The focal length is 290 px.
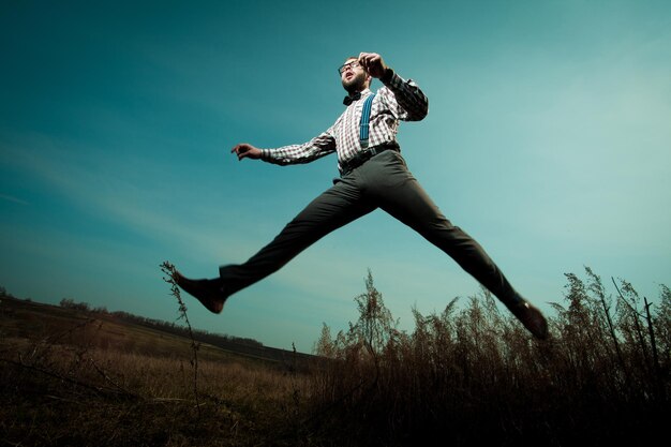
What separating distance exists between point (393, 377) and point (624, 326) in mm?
2159

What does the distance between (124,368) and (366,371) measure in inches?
365

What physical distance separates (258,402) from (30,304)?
3252 inches

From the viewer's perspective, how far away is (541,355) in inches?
109

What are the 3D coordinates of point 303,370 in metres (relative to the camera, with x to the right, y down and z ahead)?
(-0.53, 2.46, 4.86)

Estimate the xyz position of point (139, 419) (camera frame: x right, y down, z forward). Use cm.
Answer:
(-154, 154, 228)

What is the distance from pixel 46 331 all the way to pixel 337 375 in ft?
16.4

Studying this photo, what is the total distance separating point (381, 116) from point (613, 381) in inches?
110

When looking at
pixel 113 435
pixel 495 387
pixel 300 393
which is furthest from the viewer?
pixel 300 393

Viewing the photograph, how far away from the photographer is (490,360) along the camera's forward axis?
3000mm

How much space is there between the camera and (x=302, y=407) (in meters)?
4.07

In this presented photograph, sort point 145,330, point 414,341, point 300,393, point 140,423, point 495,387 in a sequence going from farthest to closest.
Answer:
point 145,330 > point 300,393 > point 414,341 > point 495,387 > point 140,423

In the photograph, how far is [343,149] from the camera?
8.39ft

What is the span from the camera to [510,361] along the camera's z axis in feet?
9.53

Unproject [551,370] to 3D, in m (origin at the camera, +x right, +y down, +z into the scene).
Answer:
(1.93, 1.31, 2.59)

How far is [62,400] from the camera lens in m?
2.46

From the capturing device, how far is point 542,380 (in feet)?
8.20

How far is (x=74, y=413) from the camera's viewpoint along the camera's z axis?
2.27m

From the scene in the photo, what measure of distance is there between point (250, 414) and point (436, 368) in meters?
2.04

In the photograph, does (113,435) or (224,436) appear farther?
(224,436)

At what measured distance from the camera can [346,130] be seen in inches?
104

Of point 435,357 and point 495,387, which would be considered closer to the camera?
point 495,387

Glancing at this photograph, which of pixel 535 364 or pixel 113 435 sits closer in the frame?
pixel 113 435
